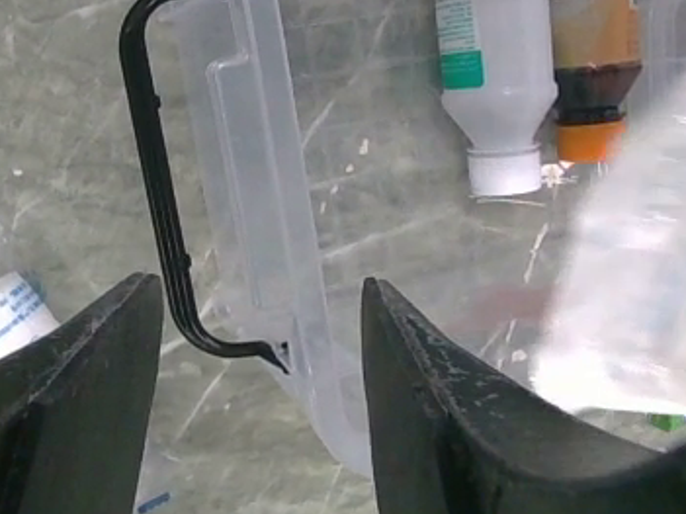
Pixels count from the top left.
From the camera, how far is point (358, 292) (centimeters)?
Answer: 33.0
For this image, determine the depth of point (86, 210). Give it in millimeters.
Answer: 278
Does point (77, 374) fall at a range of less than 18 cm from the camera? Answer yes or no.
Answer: yes
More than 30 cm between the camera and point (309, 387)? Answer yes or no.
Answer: no
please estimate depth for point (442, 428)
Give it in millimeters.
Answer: 81
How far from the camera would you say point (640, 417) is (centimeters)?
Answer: 40.8
